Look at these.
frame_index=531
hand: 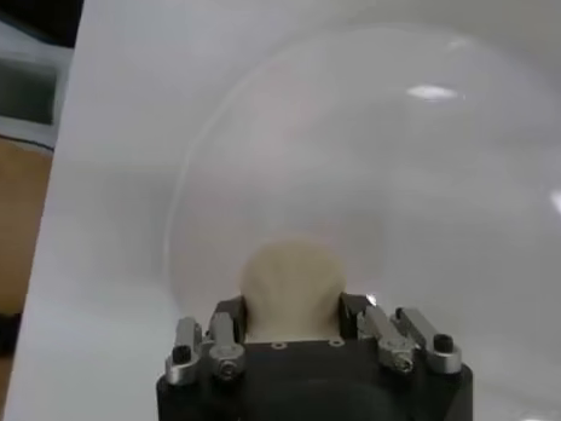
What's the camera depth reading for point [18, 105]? Roughly 79.5 centimetres
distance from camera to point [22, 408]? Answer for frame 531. Roughly 29.4 centimetres
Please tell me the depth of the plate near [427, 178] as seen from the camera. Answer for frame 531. Roughly 29.9 centimetres
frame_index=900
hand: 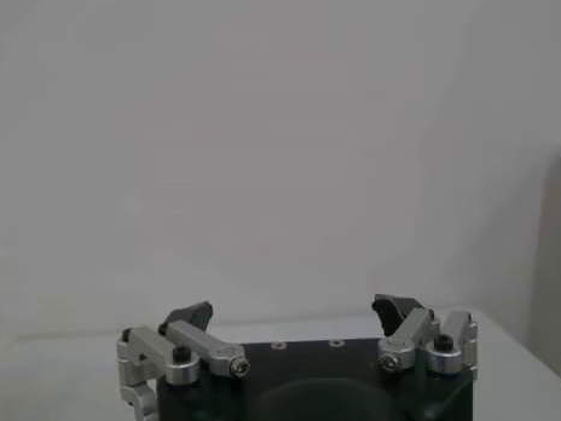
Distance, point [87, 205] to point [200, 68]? Roughly 24.5 centimetres
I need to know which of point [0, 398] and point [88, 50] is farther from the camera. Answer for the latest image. Point [88, 50]
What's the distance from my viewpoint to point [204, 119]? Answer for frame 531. Roughly 30.2 centimetres
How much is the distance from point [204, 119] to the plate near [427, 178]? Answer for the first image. Roughly 17.3 centimetres
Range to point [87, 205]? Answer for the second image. Roughly 55.0 centimetres
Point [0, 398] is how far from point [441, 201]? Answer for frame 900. Roughly 58.5 centimetres
